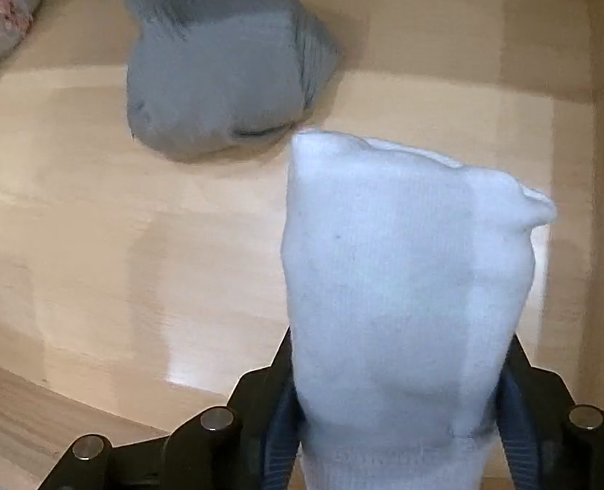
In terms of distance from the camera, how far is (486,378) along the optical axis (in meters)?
0.089

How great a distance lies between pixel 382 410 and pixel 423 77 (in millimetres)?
153

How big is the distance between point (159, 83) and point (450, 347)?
0.160 meters

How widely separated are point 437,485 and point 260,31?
0.567 ft

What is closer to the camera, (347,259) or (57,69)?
(347,259)

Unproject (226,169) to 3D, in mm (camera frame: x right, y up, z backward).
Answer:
(-35, 34, -201)

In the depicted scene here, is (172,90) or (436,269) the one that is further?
(172,90)

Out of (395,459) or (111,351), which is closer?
(395,459)

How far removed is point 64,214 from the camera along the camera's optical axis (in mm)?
211

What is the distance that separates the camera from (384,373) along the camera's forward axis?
90 millimetres

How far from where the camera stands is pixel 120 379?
0.679 ft

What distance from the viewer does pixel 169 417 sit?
20.3 centimetres

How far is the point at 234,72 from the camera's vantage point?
0.175 meters

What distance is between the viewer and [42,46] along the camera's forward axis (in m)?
0.227

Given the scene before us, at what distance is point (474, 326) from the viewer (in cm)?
8.6

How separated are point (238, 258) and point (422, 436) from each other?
4.90 inches

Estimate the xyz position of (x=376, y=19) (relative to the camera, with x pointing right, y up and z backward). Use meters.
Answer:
(0.032, 0.109, -0.195)

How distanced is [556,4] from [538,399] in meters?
0.200

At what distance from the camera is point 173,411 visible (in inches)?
7.97

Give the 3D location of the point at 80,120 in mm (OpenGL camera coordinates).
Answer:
(-122, 64, -215)

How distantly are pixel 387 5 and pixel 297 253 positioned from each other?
16.3 cm
